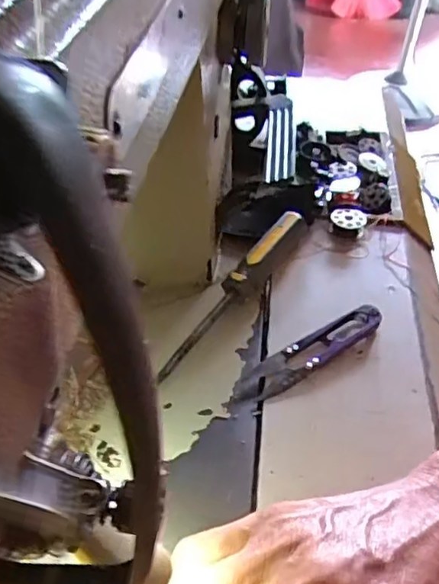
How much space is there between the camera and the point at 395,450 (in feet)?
0.987

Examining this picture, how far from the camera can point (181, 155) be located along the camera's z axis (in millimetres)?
343

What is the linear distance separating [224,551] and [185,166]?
0.711 feet

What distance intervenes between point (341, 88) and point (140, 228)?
2413 mm

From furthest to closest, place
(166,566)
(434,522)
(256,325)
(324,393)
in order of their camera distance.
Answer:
(256,325) > (324,393) > (434,522) > (166,566)

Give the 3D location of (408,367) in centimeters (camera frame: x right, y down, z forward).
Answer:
(11.1, 4.4, 34.7)

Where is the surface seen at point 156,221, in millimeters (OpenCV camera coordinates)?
(-39, -42, 376)

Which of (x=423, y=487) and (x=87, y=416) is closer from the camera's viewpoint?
(x=423, y=487)

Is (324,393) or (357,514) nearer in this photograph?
(357,514)

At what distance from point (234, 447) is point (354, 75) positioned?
2.476 m

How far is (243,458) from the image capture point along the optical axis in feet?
0.971

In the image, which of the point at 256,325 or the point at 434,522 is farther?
the point at 256,325

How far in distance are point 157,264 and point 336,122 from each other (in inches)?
103.07

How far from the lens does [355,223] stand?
44.5 centimetres

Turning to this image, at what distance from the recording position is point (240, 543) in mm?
210

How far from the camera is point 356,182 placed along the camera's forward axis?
0.497 m

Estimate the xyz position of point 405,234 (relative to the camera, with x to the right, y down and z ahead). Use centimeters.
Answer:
(13.8, -4.2, 45.2)

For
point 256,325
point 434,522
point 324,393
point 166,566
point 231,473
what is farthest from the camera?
point 256,325

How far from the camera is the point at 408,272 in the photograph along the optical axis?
416mm

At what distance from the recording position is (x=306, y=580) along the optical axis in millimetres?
179

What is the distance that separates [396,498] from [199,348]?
158 millimetres

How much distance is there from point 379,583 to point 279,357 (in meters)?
0.173

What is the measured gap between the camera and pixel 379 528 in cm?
20.3
